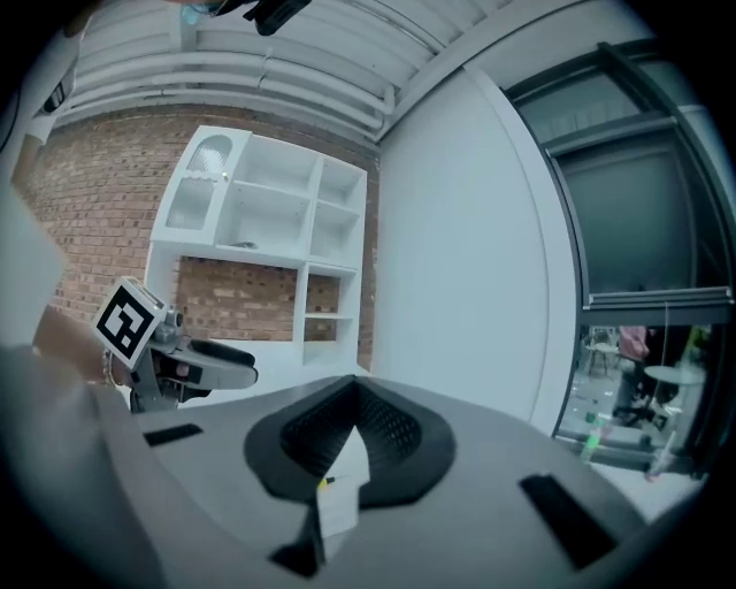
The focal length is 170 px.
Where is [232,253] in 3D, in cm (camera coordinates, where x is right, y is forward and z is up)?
(-59.0, 66.9, 17.4)

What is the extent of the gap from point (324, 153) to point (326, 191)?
1.410 feet

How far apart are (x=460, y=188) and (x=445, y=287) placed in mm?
521

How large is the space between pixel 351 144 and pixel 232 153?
1.12 m

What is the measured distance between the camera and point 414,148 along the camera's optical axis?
3.426 ft

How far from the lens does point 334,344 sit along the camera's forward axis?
1.05 m

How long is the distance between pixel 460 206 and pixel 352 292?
71.9 cm

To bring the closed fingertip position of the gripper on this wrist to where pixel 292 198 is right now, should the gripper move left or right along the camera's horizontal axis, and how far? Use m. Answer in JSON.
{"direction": "left", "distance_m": 0.351}

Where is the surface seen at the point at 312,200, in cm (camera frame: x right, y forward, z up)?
(-26.1, 80.5, 46.4)

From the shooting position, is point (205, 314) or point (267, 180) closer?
point (205, 314)

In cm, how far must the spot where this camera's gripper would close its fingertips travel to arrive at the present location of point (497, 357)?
72.7

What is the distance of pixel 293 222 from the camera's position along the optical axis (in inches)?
38.34

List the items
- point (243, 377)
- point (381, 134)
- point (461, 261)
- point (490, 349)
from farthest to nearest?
point (381, 134) → point (461, 261) → point (490, 349) → point (243, 377)

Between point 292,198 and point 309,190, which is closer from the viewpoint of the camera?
point 292,198

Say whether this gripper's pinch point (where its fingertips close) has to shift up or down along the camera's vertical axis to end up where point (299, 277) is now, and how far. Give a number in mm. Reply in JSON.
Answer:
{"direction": "up", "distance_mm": 127}

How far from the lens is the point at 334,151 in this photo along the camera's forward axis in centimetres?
120.3

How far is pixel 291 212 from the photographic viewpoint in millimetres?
913

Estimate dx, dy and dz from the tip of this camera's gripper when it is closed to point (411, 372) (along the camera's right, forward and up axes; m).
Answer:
(0.283, 0.834, -0.414)

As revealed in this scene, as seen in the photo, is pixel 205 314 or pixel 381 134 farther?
pixel 381 134

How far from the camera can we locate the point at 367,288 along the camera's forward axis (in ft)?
4.31

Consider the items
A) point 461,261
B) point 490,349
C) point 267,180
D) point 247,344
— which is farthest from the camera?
point 267,180

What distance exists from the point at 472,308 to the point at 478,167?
0.69m

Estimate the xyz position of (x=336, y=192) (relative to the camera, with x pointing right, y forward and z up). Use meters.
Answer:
(-0.192, 1.120, 0.700)

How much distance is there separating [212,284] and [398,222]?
48.57 inches

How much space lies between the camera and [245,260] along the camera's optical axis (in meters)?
0.78

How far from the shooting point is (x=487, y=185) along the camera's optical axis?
0.63 metres

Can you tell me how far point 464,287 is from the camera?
2.379 feet
